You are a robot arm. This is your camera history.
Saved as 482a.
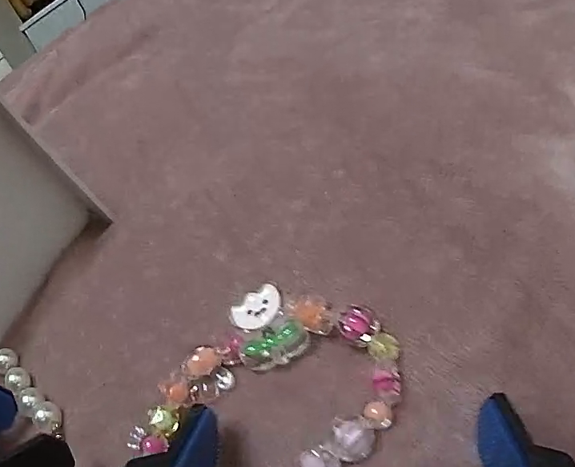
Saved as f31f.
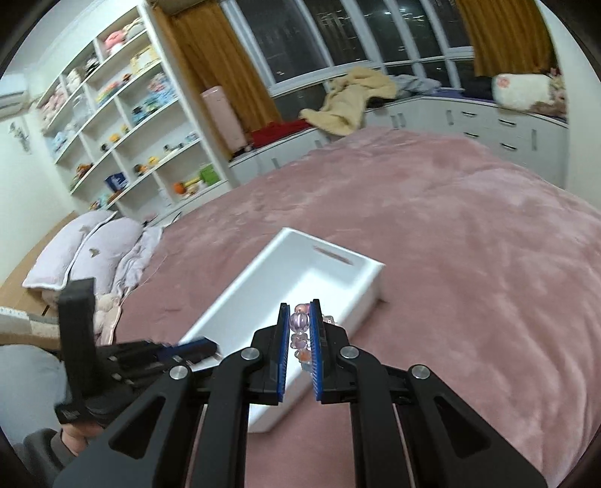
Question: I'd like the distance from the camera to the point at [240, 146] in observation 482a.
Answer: I'd say 211 millimetres.

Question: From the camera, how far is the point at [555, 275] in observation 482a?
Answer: 111 millimetres.

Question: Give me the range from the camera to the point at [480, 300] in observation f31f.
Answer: Depth: 263 millimetres.

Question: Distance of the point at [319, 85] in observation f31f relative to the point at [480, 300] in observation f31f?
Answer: Around 2356 millimetres, point to point.

